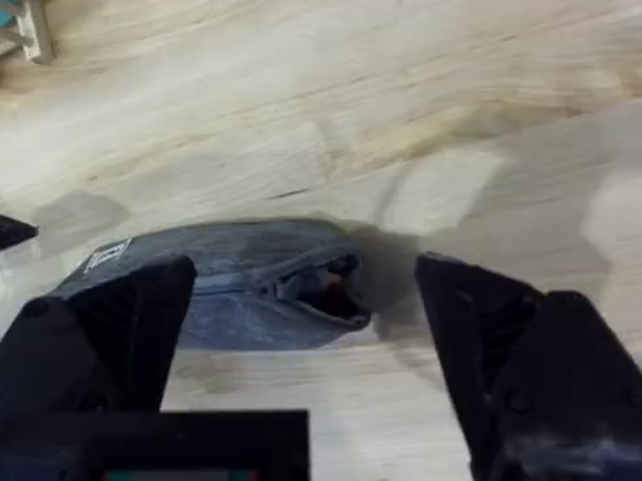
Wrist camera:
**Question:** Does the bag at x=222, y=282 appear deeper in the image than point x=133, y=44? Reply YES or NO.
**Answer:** NO

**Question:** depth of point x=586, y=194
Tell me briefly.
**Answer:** 12in or so.

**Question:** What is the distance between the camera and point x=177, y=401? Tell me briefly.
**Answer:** Close to 15in.

